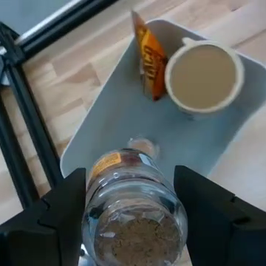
- width of the tan paper cup located at [202, 74]: 60 millimeters.
- Euclidean the orange packet located at [149, 54]–the brown granular filling located at [137, 240]: 177 millimeters.
- distance camera to the tan paper cup located at [202, 74]: 190 millimeters.
- the brown granular filling located at [137, 240] observed depth: 79 millimeters.
- distance from camera to the orange packet located at [149, 54]: 216 millimeters.
